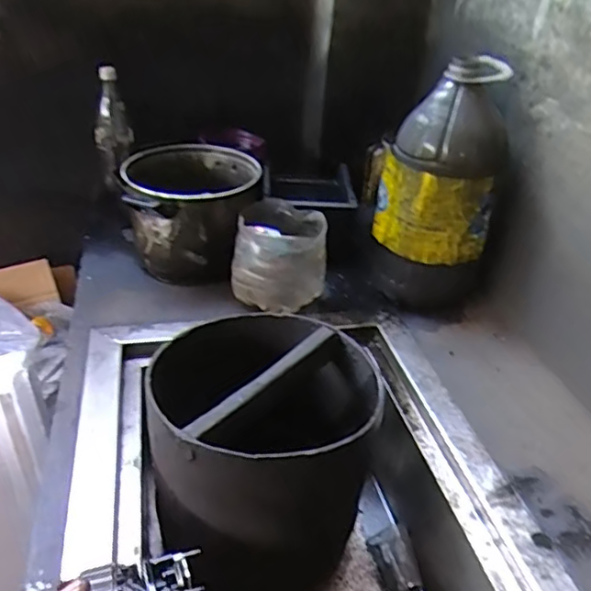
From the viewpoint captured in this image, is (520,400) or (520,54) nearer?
(520,400)

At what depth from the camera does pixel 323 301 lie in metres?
1.068

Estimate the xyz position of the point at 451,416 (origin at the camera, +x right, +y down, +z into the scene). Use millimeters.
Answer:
(225, 175, 837)

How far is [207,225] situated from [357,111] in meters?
0.542

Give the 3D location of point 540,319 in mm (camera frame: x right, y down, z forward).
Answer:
(399, 40, 944)

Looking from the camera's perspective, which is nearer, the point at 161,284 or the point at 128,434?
the point at 128,434

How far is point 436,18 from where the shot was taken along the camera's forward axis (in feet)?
4.068

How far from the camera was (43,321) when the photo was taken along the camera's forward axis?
1.404 m

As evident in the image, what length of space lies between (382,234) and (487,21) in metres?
0.437

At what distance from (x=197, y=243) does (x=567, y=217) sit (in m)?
0.606

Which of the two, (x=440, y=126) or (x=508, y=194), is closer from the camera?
(x=440, y=126)

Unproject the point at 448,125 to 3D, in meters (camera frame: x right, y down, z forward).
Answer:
(0.233, -0.259, 0.881)

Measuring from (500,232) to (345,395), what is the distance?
41.2cm

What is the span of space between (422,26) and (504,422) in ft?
2.924

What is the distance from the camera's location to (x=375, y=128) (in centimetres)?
136.4

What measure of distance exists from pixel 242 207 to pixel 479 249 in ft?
1.374

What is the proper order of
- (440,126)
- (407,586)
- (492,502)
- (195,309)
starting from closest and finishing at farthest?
1. (492,502)
2. (407,586)
3. (440,126)
4. (195,309)

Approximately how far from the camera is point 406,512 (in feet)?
2.901

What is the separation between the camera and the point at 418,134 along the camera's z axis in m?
0.902

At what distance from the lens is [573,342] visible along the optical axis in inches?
34.71

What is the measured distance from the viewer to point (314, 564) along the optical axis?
792 millimetres

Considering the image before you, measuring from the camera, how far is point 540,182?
0.927m

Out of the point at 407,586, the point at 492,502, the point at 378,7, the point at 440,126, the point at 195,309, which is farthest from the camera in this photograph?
the point at 378,7
